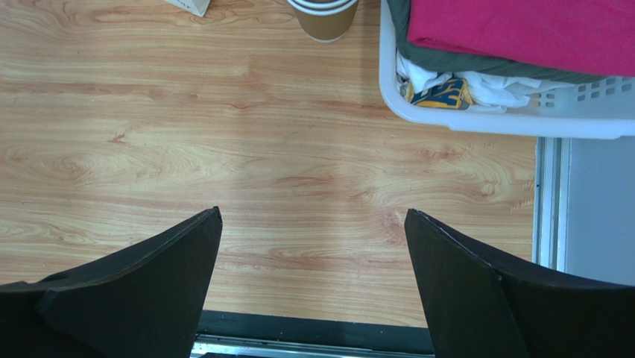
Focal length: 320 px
How much larger is the depth of pixel (245, 216) than that of the white basket seen at (477, 119), in inches? about 4.8 inches
When you look at this picture and think about how far things are from the camera, which would you say is nearer, pixel (475, 72) or the pink cloth seen at (522, 30)? the pink cloth seen at (522, 30)
Which of these is closer to the viewer: pixel (463, 248) or pixel (480, 95)? pixel (463, 248)
